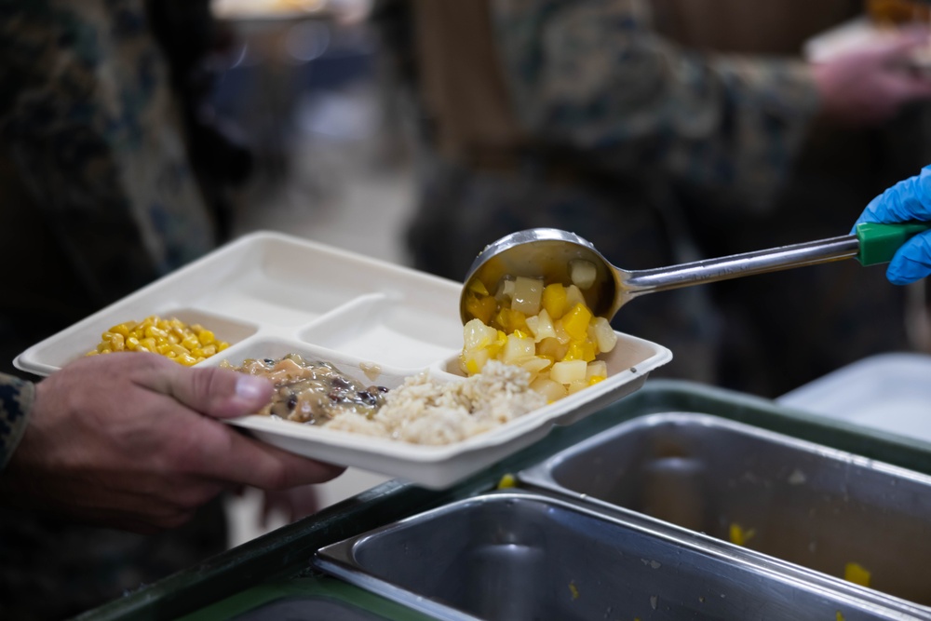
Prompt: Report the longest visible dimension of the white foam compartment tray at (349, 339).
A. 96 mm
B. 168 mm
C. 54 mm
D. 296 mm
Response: D.

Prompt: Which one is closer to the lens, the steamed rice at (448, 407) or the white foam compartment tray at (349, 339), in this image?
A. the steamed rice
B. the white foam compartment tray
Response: A.

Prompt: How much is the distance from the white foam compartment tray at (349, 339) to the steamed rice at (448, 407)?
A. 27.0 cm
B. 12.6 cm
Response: B.

